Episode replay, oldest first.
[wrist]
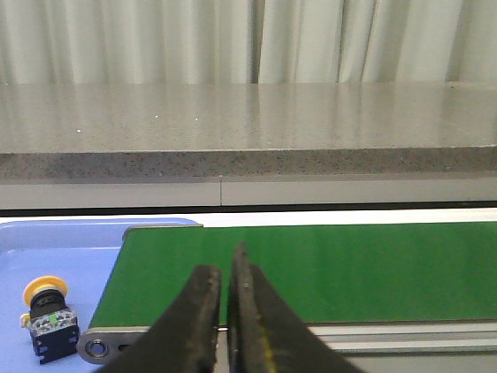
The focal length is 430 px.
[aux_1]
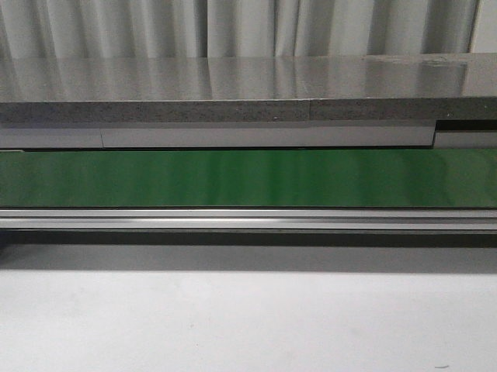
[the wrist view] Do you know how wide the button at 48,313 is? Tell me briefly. roughly 4.2 centimeters
